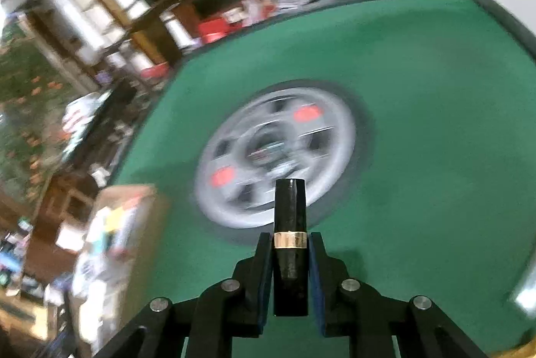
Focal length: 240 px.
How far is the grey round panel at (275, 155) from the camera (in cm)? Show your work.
True span ≈ 20.6 cm
Edge pixels: (199, 207), (349, 106)
Span in the image = √((349 − 199)² + (207 − 106)²) = 181 px
Depth = focal length × true span ÷ span in the image = 240 × 20.6 ÷ 181 = 27.3 cm
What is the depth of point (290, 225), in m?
0.113
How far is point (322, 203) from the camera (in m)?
0.205
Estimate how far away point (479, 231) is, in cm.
13.4
